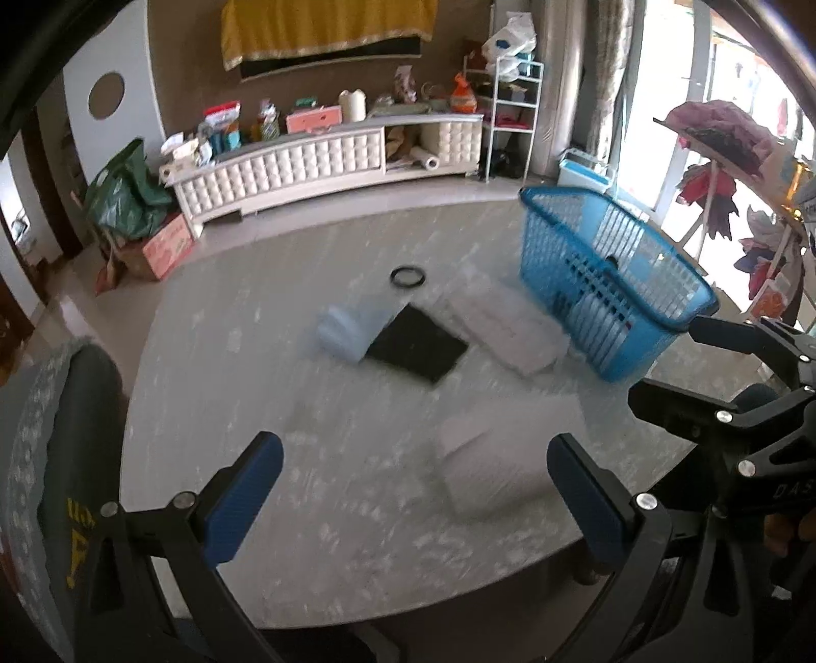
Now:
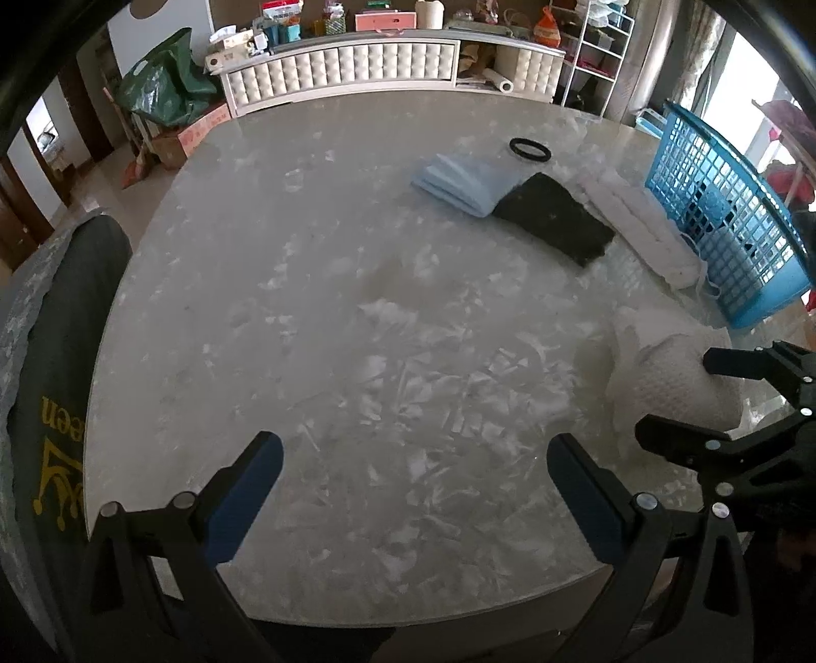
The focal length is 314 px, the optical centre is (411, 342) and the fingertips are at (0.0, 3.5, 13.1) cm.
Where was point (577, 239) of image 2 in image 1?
[431, 361]
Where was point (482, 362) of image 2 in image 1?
[357, 466]
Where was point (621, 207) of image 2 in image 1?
[480, 315]
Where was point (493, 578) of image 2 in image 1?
[381, 595]
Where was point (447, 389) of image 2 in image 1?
[336, 485]
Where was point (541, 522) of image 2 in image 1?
[405, 561]
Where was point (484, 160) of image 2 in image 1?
[367, 301]
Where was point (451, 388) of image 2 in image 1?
[338, 484]
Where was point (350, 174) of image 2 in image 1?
[270, 335]
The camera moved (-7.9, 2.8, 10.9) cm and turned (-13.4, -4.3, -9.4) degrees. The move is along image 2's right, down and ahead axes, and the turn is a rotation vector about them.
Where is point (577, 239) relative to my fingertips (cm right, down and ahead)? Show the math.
Match in image 1: (431, 361)
Lens distortion: too large to triangulate
Depth by eye ≈ 20.7 cm
Right of the camera ≈ 12.7 cm
Down from the camera ≈ -7.9 cm
Offset = (right, down, depth) − fingertips = (12.7, -7.9, 20.7) − (0.0, 3.5, 13.1) = (12.7, -11.4, 7.6) cm
Between the fingers? no
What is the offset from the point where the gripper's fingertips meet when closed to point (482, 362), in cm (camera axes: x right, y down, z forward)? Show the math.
Match in image 1: (357, 466)
Lens distortion: too large to triangulate
Depth by eye ≈ 16.9 cm
Right of the camera = (x − centre x) × depth / focal length = (482 − 411) × 16.9 / 314 = 3.8 cm
Down from the camera = (y − centre y) × depth / focal length = (362 − 342) × 16.9 / 314 = 1.1 cm
Offset = (right, down, depth) − fingertips = (3.8, 1.1, 16.9) − (0.0, 3.5, 13.1) = (3.8, -2.4, 3.8) cm
Between the fingers? no
